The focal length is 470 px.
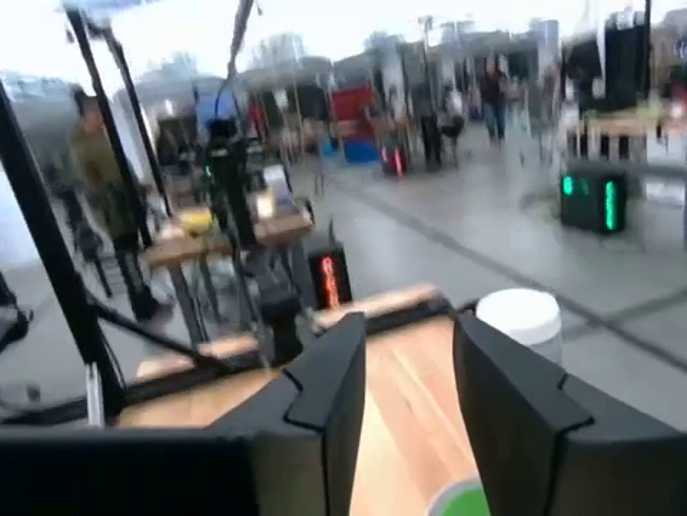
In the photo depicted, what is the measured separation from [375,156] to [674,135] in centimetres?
320.3

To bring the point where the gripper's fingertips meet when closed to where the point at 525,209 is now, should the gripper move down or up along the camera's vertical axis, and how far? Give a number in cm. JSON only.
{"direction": "up", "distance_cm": 48.5}

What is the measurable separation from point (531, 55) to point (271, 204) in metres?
3.892

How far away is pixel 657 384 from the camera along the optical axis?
76.77 inches

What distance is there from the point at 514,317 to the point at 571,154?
347.7 cm

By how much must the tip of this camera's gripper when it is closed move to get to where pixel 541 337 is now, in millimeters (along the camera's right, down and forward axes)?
(226, 78, 444)

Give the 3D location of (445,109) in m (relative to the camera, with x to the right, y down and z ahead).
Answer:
(1.200, -1.730, 5.354)

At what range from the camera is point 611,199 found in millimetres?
3363

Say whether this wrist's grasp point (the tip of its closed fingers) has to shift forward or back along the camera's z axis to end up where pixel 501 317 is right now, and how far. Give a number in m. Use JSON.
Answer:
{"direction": "forward", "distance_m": 0.483}

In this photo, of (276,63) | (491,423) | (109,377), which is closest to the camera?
(491,423)

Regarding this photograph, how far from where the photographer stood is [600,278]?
2.947 m

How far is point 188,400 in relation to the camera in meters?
0.925

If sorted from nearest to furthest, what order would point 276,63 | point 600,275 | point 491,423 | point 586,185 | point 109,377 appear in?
point 491,423
point 109,377
point 600,275
point 586,185
point 276,63

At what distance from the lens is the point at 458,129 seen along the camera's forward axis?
540.2 cm

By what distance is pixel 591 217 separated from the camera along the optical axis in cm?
351.4

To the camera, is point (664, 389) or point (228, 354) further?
point (664, 389)

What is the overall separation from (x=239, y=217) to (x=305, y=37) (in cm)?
456.3

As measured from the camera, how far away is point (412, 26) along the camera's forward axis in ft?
16.667

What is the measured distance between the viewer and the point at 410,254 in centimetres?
385.9

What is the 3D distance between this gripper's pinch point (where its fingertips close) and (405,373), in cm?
79.7

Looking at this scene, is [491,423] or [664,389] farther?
[664,389]

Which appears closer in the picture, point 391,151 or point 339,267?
point 339,267

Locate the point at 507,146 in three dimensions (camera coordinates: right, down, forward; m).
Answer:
(1.889, -1.277, 5.229)

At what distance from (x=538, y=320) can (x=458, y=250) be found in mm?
3287

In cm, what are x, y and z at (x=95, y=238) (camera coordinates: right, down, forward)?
(-130.5, -10.2, 251.8)

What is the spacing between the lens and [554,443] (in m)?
0.059

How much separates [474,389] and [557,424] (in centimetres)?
3.0
